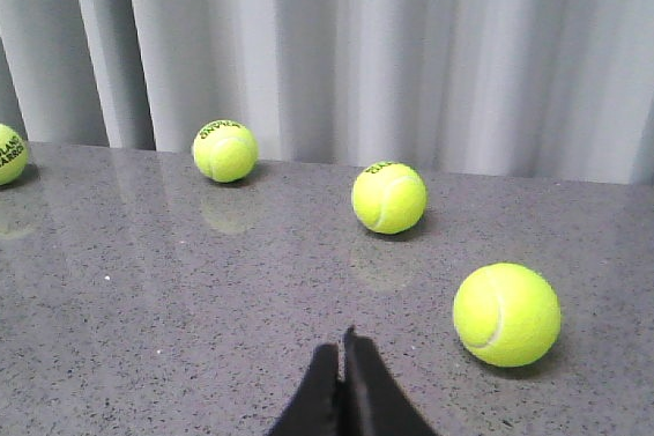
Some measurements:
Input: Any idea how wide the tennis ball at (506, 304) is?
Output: About 6.5 centimetres, judging by the image.
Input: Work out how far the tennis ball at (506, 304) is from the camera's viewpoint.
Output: Depth: 34.5 centimetres.
